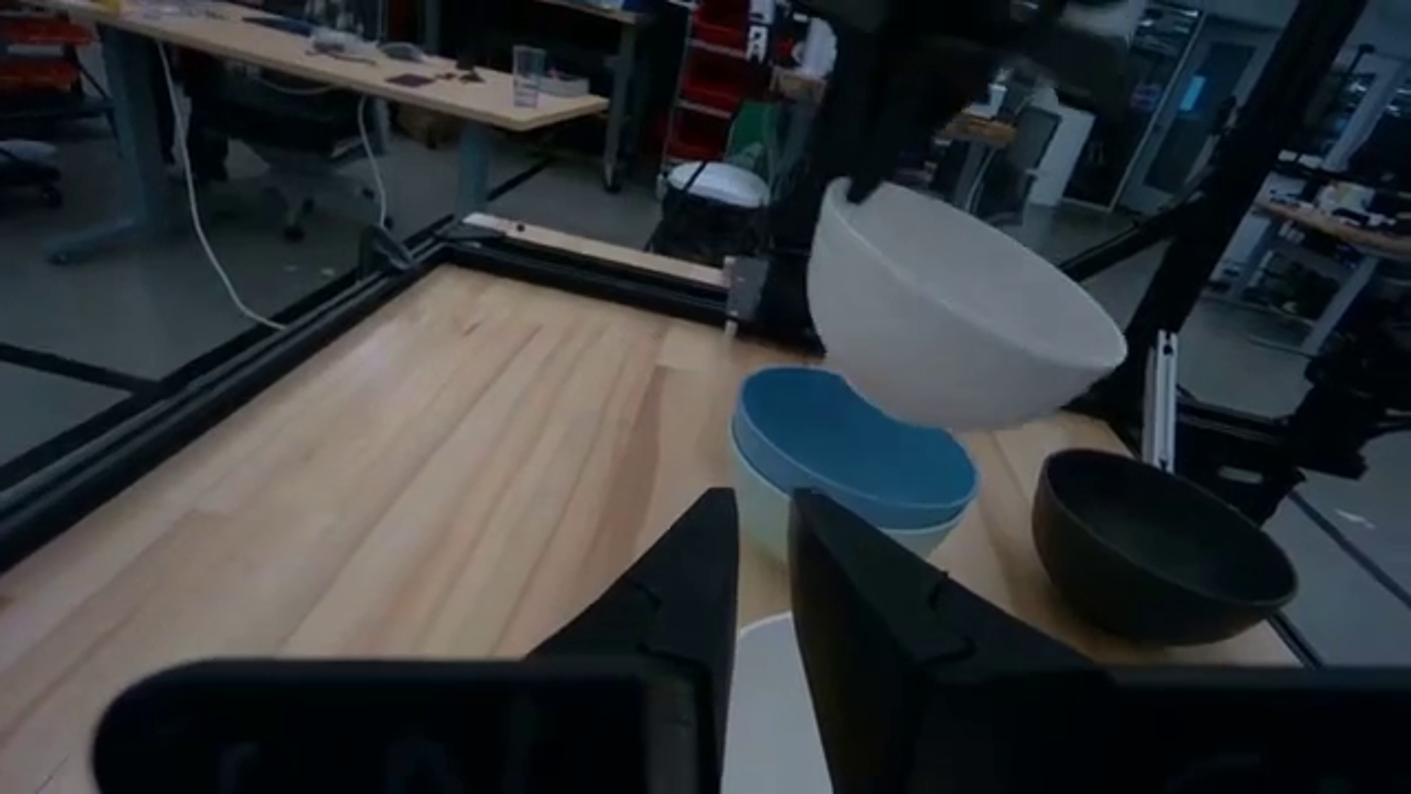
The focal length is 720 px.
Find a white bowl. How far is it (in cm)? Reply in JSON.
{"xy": [966, 334], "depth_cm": 27.7}
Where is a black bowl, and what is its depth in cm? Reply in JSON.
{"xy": [1187, 594], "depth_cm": 39.0}
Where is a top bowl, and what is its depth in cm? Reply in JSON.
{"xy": [821, 442], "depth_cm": 47.0}
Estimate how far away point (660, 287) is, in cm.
80.9
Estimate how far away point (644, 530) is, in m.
0.45
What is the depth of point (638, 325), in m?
0.73
